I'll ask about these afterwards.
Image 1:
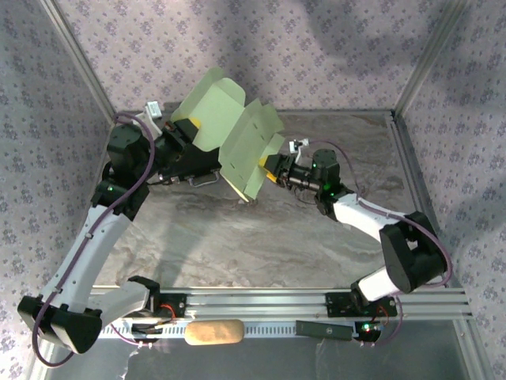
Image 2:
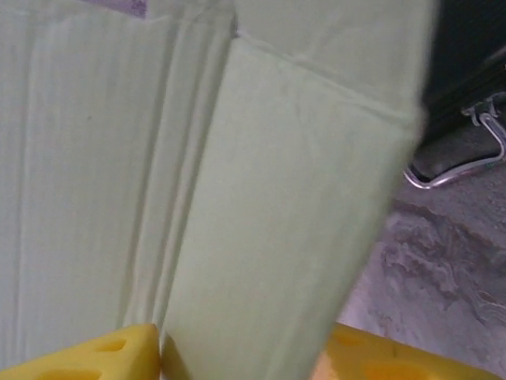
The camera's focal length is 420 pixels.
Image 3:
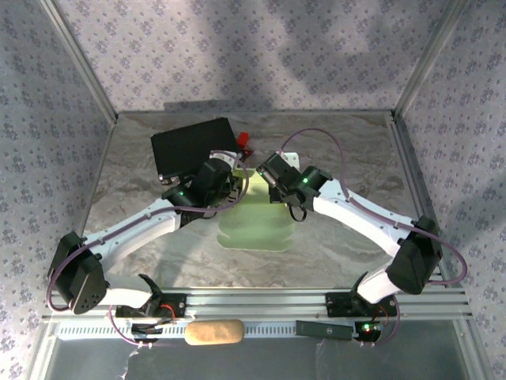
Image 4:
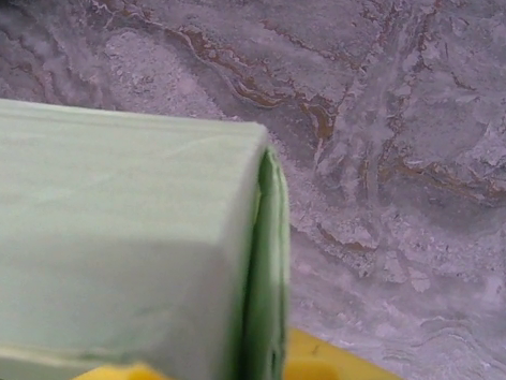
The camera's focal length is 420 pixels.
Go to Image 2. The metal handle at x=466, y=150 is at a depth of 34.1 cm.
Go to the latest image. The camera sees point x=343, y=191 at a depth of 27.7 cm.
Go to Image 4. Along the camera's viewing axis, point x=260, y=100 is 28.3 cm out.
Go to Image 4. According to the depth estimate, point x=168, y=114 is 27.8 cm from the camera.
